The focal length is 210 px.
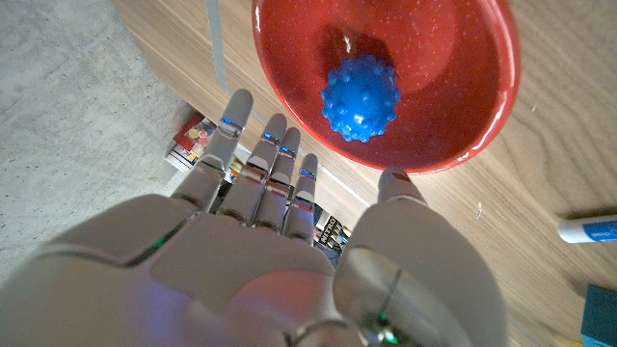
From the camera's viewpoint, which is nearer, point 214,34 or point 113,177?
point 214,34

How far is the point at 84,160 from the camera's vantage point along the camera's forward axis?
55.3 centimetres

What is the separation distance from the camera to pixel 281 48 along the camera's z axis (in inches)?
6.71

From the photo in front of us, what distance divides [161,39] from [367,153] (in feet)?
1.353

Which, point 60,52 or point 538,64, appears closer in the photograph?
point 538,64

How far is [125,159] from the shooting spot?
27.95 inches

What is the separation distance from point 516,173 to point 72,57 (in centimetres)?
65.7

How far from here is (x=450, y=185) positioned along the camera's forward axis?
246mm

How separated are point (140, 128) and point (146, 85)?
0.511 feet

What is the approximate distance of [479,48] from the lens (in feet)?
0.380

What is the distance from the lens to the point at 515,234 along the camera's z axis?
0.250m

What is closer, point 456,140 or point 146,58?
point 456,140

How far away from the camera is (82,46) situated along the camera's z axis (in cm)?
38.3

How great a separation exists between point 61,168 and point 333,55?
67.8cm

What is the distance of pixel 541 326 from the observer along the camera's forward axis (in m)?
0.421

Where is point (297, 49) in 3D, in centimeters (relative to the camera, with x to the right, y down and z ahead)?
(-0.6, -10.1, 18.0)

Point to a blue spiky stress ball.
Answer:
[361, 96]

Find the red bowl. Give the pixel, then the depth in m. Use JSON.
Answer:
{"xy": [289, 67], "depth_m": 0.187}

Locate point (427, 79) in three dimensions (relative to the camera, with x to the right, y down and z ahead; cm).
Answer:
(9.4, -7.0, 16.3)
